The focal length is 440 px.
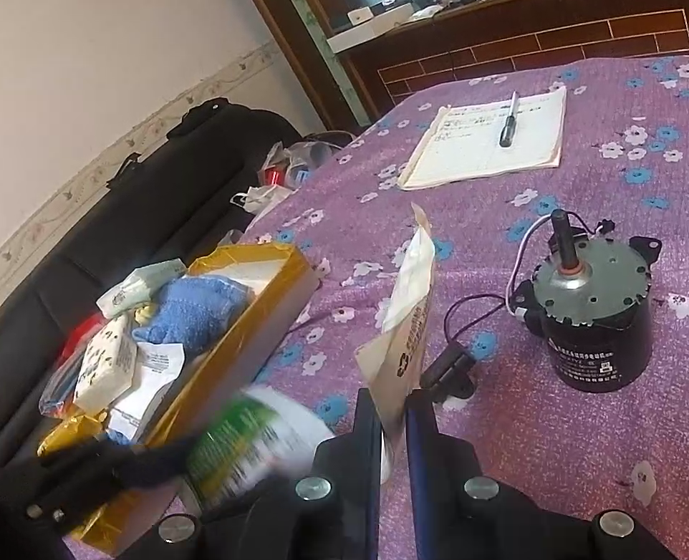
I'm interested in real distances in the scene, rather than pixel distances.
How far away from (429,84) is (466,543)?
1.376 meters

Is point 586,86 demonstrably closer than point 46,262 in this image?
Yes

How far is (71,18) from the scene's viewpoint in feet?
3.808

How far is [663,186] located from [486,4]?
94.8 centimetres

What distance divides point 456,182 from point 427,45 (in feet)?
3.131

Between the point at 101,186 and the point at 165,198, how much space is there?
0.952 feet

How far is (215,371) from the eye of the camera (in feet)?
0.991

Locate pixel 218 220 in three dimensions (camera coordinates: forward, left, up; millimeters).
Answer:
(1331, 395, 186)

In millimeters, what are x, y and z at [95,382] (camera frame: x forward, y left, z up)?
(273, 180, -72)

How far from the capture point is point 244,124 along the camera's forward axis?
146.4cm

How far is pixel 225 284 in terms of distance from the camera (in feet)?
1.129

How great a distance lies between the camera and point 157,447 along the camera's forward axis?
0.181 meters

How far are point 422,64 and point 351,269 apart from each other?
3.560ft

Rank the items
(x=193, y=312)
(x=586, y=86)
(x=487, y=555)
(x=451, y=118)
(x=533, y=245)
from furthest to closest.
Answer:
(x=451, y=118) > (x=586, y=86) > (x=193, y=312) > (x=533, y=245) > (x=487, y=555)

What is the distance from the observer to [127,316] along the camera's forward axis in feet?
1.051

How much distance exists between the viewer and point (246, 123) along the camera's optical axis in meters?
1.469

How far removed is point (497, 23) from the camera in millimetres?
962

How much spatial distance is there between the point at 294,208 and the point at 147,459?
1.374 ft

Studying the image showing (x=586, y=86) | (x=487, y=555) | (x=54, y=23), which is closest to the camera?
(x=487, y=555)

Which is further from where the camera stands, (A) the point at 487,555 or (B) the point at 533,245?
(B) the point at 533,245

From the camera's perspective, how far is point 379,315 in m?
0.320

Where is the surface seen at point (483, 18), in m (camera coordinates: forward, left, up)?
(0.980, -0.352, 0.700)
